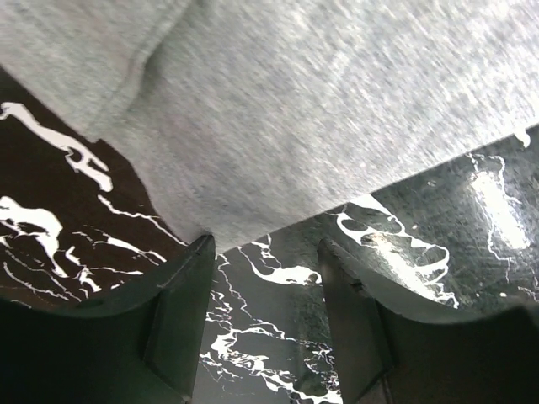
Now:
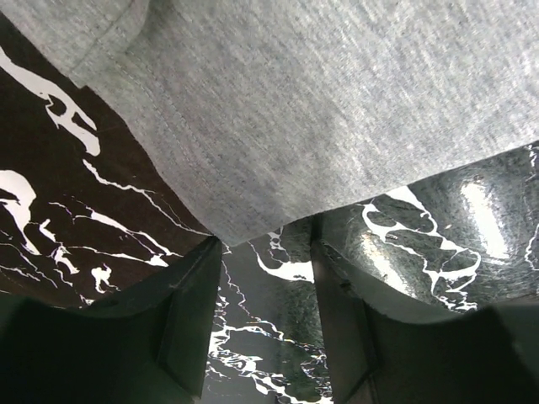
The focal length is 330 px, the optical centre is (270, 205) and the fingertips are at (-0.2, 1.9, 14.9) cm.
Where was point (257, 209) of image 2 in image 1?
[238, 226]
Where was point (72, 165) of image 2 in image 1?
[89, 200]
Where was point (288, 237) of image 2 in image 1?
[276, 247]
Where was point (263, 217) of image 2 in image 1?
[243, 231]
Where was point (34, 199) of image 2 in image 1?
[60, 231]
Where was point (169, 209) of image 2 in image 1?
[173, 230]
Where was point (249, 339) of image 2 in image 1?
[255, 340]
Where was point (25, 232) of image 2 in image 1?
[54, 259]
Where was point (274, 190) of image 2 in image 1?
[251, 210]
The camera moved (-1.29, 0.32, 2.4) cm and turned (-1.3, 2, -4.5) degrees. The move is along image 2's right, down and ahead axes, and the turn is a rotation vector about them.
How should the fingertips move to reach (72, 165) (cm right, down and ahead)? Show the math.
In image 1: (89, 200)
Lens distortion: small, but the point shifts too little to triangulate reliably
Depth ≈ 13.2 cm
Right of the camera ≈ -8.1 cm
Down from the camera ≈ -1.6 cm
Offset = (right, down, depth) - fingertips = (-8.1, -1.6, 13.2) - (-0.2, 1.9, 14.9) = (-7.9, -3.5, -1.7) cm
Is that point where the fingertips would close? no
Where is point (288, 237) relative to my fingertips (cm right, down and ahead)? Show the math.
In image 1: (276, 247)
Lens distortion: small
With the camera's turn undone = (276, 247) rotated by (1.3, -2, 4.5) degrees = (261, 239)
Shift in x = 261 - 288 = -27 px
Pixels from centre = 261 - 270 = -9 px
Depth = (focal length * move right - pixels from centre * move ahead) / shift = (330 * (-1.29) - (-9) * 2.4) / (-27) = (-425.7 - (-21.6)) / (-27) = -404.1 / (-27) = 15.0 cm
Right of the camera = (x - centre x) * depth / focal length = (288 - 270) * 15.0 / 330 = 0.8 cm
Down from the camera = (y - centre y) * depth / focal length = (237 - 205) * 15.0 / 330 = 1.5 cm
Offset = (right, down, depth) - fingertips = (0.8, 1.5, 15.0) - (-0.2, 1.9, 14.9) = (1.0, -0.4, 0.1) cm
Is that point where the fingertips would close? yes
